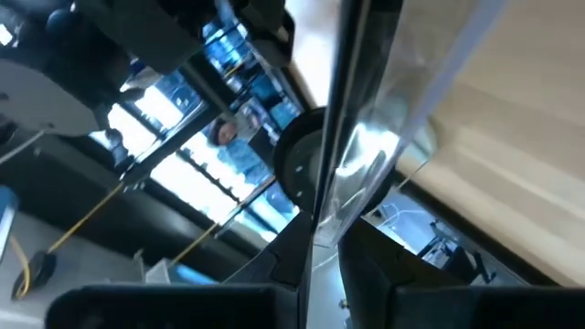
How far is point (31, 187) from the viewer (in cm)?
275.2

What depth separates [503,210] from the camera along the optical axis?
308mm

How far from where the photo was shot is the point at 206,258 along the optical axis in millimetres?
4059

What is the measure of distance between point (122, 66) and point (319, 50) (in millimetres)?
266

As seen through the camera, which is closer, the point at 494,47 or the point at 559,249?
the point at 494,47

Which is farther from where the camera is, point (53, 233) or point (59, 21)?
point (53, 233)

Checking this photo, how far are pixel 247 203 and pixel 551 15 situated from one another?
403.2 cm

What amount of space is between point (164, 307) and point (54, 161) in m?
3.509

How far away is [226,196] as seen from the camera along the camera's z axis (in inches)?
153.55

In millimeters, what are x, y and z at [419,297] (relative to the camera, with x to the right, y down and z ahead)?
(21, 22, 49)

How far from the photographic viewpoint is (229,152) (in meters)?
3.625

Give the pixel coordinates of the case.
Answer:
[366, 137]

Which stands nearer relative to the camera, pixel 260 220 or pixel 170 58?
pixel 170 58

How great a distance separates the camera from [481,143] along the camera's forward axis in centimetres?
26.0

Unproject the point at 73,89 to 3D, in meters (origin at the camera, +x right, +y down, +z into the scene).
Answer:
(-0.137, -0.049, 0.181)

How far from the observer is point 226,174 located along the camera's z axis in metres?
3.733

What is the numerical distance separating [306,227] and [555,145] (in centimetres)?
20.9

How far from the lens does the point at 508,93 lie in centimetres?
19.8
